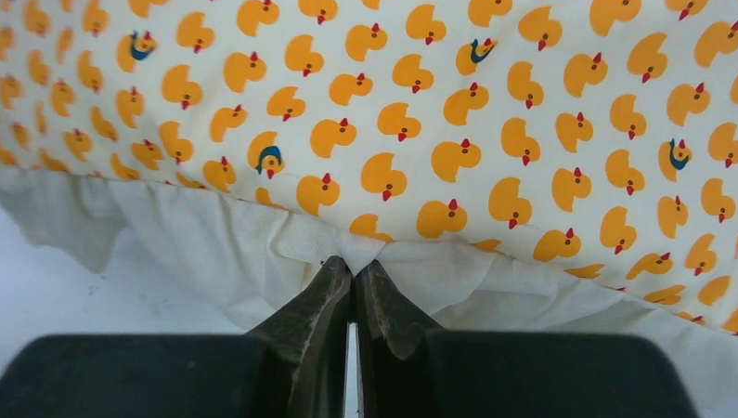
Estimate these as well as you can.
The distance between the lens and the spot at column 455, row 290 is 149 mm.
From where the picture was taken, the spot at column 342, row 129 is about 142 mm away.
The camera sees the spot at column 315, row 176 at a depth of 139 mm.
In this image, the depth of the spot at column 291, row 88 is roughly 146 mm.
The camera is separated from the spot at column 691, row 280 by 159 mm.
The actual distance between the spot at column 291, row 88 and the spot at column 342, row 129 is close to 25 mm.
